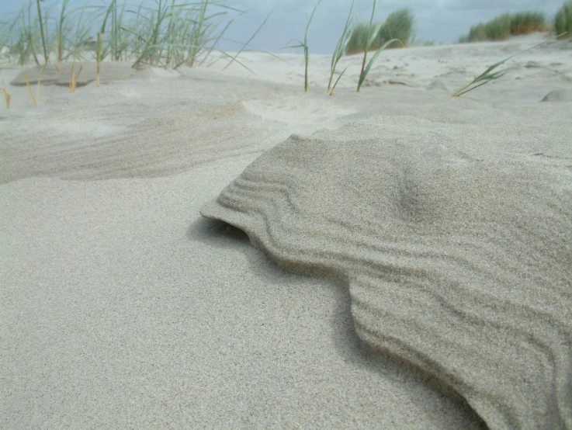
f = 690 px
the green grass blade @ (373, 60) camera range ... 162.7 centimeters
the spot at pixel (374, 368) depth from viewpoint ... 86.1 centimeters
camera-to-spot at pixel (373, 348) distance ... 86.2 centimeters
